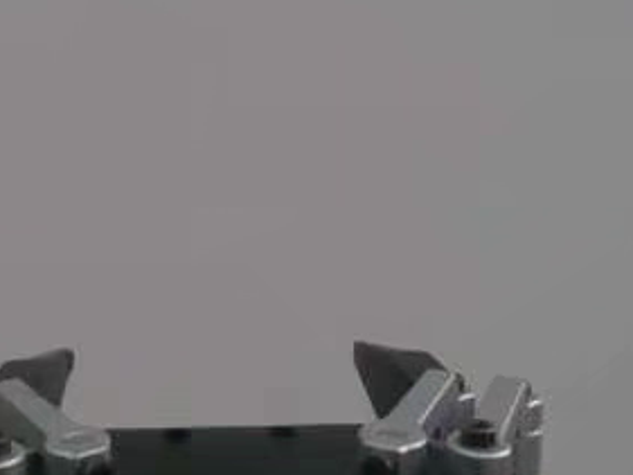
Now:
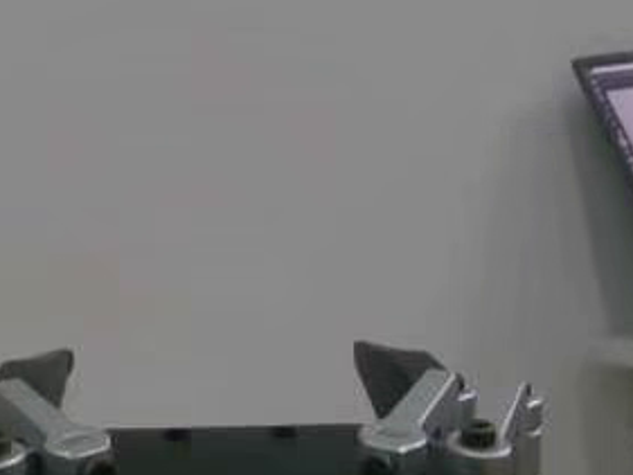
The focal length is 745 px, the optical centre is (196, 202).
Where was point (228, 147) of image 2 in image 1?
[445, 245]
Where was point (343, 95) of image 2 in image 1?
[584, 194]
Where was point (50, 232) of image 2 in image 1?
[244, 324]
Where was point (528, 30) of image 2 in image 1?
out of view
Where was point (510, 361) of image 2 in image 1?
out of view
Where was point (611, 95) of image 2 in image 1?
out of view
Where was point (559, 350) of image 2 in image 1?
out of view
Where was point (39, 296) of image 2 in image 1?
[228, 390]
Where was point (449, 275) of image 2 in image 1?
out of view
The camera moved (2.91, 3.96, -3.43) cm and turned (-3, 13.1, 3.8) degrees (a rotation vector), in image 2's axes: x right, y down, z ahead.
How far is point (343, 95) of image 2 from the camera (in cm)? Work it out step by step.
Match in image 1: (584, 194)
Lens distortion: small
With the camera's turn undone = (584, 194) rotated by (3, -13.1, -3.8) degrees = (386, 139)
Parallax in y = 139 - 95 = 44 px
Pixels from centre = 139 - 202 = -63 px
Depth = (focal length * move down - pixels from centre * move ahead) / parallax = (745 * 3.96 - (-63) * (-3.43)) / 44 = (2950.2 - 216.09) / 44 = 2734.11 / 44 = 62.1 cm
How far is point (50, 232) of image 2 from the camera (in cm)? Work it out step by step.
Match in image 1: (244, 324)
Lens distortion: small
With the camera's turn undone = (244, 324) rotated by (3, -13.1, -3.8) degrees = (80, 287)
Parallax in y = 287 - 232 = 55 px
Pixels from centre = 287 - 202 = 85 px
Depth = (focal length * move down - pixels from centre * move ahead) / parallax = (745 * 3.96 - 85 * (-3.43)) / 55 = (2950.2 - (-291.55)) / 55 = 3241.75 / 55 = 58.9 cm
